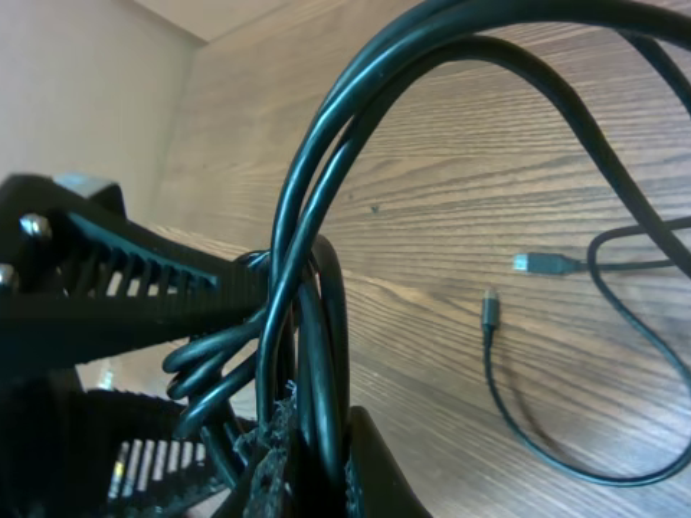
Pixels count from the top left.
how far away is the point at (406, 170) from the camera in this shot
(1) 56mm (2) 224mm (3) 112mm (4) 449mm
(4)
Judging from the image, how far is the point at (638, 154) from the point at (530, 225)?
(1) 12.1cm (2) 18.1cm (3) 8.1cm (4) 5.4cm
(3)
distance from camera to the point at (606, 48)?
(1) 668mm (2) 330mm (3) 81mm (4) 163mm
(2)
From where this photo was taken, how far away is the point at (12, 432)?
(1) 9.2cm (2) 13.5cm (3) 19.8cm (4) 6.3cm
(2)
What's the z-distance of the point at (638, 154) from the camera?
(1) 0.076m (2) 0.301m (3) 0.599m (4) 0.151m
(2)
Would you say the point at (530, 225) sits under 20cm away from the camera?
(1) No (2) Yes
(1)
